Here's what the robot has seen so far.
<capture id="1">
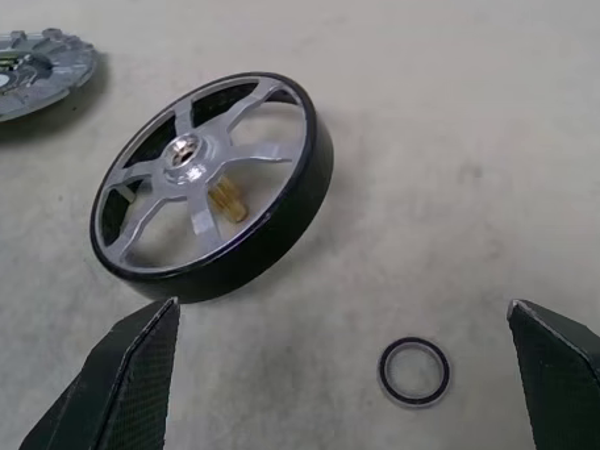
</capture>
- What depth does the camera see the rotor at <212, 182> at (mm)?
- 149 mm or so.
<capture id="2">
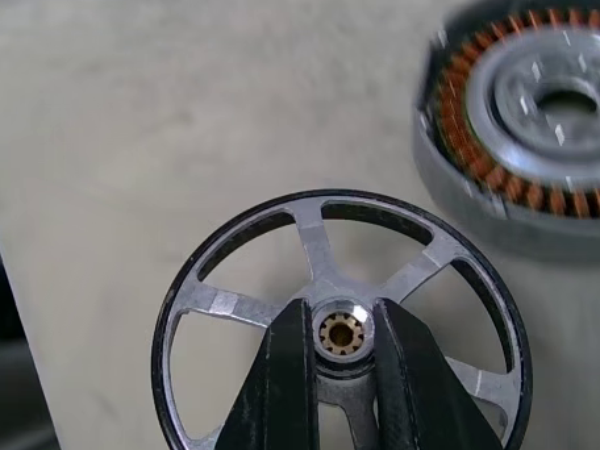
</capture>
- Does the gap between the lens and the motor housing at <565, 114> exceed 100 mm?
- Yes
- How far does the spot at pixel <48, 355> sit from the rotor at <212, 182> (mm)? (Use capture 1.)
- Around 71 mm.
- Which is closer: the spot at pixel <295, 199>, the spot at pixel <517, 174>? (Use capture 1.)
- Pretty sure it's the spot at pixel <295, 199>.
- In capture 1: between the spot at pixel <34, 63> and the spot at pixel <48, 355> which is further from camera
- The spot at pixel <34, 63>, I'd say.
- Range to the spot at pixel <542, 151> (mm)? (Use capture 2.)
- It's roughly 143 mm from the lens.
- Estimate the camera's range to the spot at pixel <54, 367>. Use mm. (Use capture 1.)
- Roughly 145 mm from the viewpoint.
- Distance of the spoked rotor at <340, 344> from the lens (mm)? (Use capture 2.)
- 94 mm from the camera.
